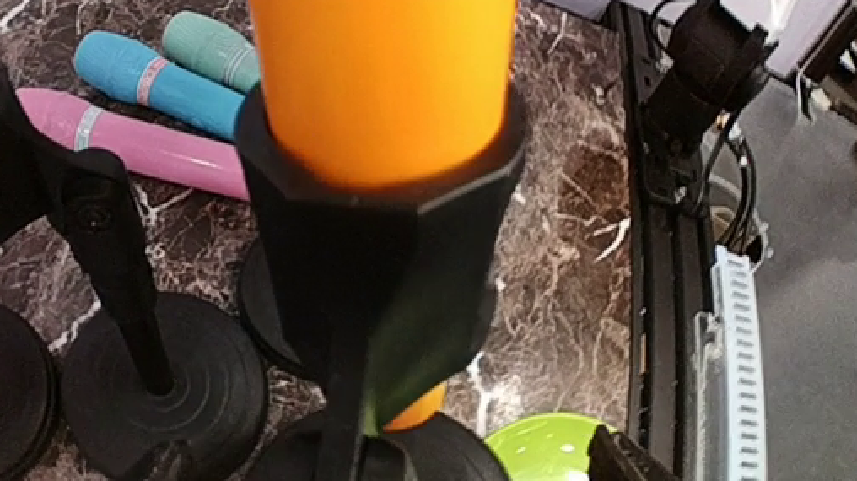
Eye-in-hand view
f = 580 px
Q: Which way should the gripper drift, left or right, to steer clear of the pink microphone?
A) left
B) right
A: B) right
Q: If the camera turned toward the pink microphone and badly overshot, from which edge of the view would the pink microphone leave, left or right?
A) left
B) right
A: B) right
